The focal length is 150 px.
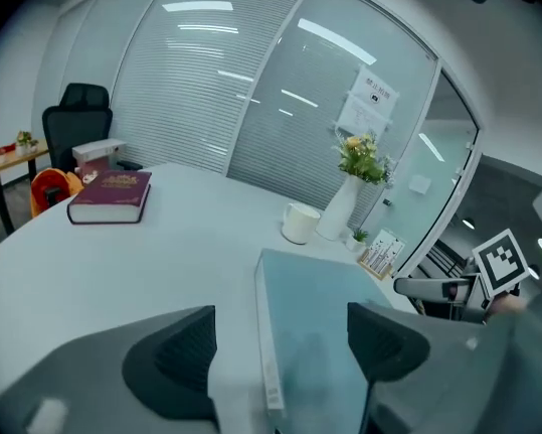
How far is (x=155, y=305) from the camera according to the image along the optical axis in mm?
148

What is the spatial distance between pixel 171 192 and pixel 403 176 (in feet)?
7.94

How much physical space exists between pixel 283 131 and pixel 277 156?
15.2 cm

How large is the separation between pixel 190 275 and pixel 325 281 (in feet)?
0.69

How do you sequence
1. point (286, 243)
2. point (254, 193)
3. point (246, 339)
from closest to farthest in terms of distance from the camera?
point (246, 339) < point (286, 243) < point (254, 193)

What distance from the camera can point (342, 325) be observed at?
0.486 feet

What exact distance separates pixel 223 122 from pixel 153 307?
37.32 inches

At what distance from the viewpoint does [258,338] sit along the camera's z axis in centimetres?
15.6

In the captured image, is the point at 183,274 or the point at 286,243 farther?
the point at 286,243

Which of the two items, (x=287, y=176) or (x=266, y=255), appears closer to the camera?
(x=266, y=255)

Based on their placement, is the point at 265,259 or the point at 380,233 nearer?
the point at 265,259

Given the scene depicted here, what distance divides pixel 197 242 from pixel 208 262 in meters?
0.06

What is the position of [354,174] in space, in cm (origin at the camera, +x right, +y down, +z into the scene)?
(25.5, -13.5, 42.5)

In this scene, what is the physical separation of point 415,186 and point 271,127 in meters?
1.86

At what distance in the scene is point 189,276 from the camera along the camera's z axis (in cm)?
20.8

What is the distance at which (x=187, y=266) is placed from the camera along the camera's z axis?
22.4 cm

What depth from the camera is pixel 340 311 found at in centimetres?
16.8

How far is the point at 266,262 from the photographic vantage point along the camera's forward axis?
0.709 feet

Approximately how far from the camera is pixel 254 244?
341 mm

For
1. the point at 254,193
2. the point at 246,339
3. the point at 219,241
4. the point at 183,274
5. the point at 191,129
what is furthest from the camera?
the point at 191,129

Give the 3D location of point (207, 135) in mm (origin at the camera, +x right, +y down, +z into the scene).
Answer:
(-382, -493, 841)

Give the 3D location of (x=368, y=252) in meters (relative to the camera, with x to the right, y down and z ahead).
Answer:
(0.308, 0.107, 0.415)

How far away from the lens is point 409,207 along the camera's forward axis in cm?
144.5
